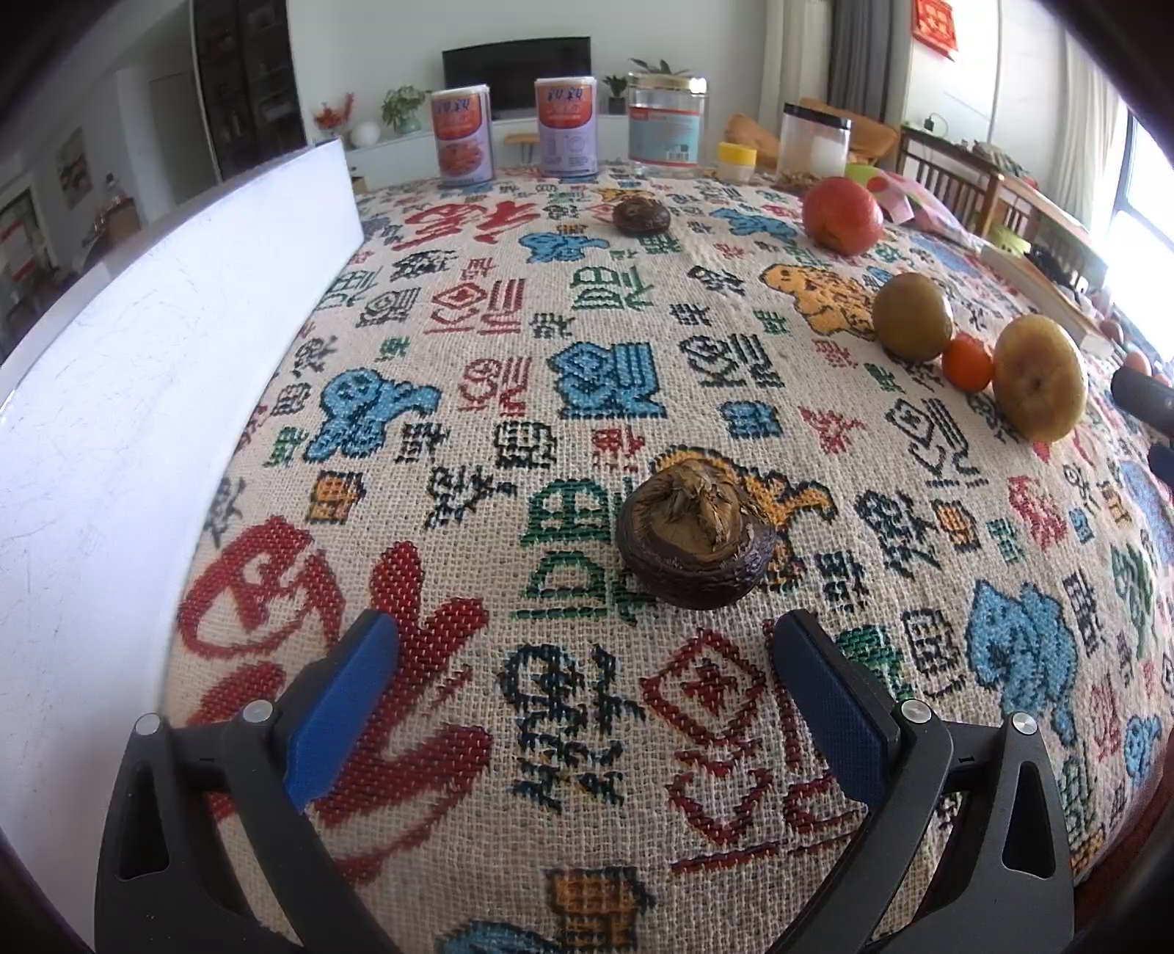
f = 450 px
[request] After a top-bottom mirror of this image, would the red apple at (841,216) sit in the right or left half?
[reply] Right.
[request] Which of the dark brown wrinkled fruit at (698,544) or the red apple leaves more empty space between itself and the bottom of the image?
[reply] The red apple.
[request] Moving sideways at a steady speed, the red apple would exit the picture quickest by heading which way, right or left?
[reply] Right.
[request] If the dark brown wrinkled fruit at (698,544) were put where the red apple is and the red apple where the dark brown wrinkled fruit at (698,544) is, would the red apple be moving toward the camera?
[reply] Yes.
